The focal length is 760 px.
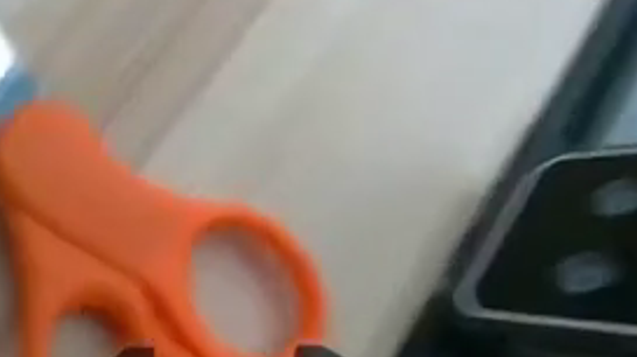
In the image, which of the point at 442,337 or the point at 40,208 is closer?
the point at 40,208

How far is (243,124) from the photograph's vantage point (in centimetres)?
13.8

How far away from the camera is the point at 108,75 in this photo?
0.122m

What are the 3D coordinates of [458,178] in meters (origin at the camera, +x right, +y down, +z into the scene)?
(0.029, 0.000, 0.172)

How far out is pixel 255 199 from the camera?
138 millimetres

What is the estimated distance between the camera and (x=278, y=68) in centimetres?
14.5

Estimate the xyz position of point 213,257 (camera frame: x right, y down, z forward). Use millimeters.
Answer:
(-18, 14, 131)

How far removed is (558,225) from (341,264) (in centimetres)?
4.1

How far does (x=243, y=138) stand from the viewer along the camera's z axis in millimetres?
138

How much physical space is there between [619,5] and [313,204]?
11.6 centimetres

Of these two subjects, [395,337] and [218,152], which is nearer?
[218,152]

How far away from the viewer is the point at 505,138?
7.22 inches

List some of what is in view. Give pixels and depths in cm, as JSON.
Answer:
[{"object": "orange scissors", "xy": [134, 292], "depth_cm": 11.6}]

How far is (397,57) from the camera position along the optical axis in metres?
0.165

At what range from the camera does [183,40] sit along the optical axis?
132 mm

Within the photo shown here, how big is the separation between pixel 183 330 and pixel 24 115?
1.67 inches

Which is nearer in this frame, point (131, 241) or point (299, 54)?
point (131, 241)
